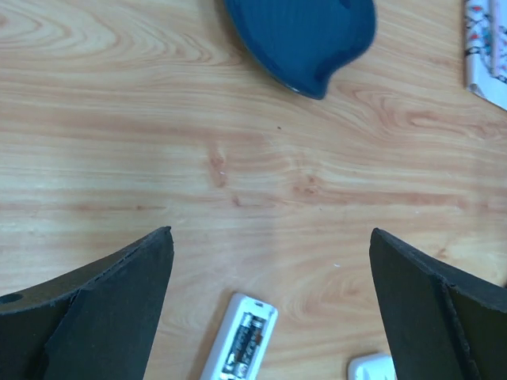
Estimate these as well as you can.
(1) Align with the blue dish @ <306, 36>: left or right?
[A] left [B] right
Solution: B
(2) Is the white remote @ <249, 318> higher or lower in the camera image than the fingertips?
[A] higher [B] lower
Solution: B
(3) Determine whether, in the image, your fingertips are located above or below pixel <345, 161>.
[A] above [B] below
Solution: B
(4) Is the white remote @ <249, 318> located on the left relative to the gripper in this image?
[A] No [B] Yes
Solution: B
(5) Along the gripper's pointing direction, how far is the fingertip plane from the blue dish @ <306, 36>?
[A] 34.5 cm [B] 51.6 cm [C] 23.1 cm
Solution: C
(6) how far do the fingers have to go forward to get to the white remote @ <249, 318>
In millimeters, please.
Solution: 10 mm
